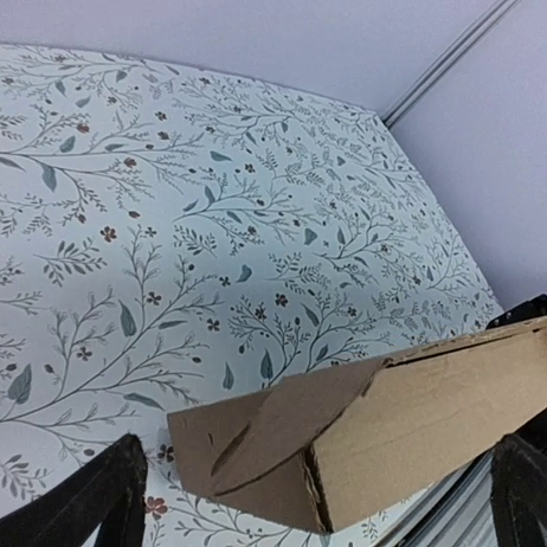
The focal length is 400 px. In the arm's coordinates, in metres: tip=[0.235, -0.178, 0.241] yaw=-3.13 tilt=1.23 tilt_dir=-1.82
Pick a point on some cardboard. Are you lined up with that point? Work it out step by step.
Cardboard: at (315, 452)
Where the gripper would land if it went straight down: (127, 500)
Offset right in the picture: about 0.025 m
Offset up in the picture: about 0.015 m
Picture right, in the arm's axes = (cos(yaw), sin(yaw)) = (cos(-3.13), sin(-3.13)) = (-1.000, -0.012)
Picture up, in the arm's axes = (-sin(yaw), cos(yaw)) = (0.012, -1.000)
Move = offset right * picture right + offset up * picture up = 0.025 * (-1.000, -0.012) + 0.015 * (0.012, -1.000) = (-0.025, -0.015) m
New position = tip + move = (0.235, -0.178) + (-0.025, -0.015) = (0.210, -0.193) m
Length of the move = sqrt((-0.025)^2 + (-0.015)^2) = 0.029 m
Lined up (within 0.02 m)? 0.029 >= 0.02, so no
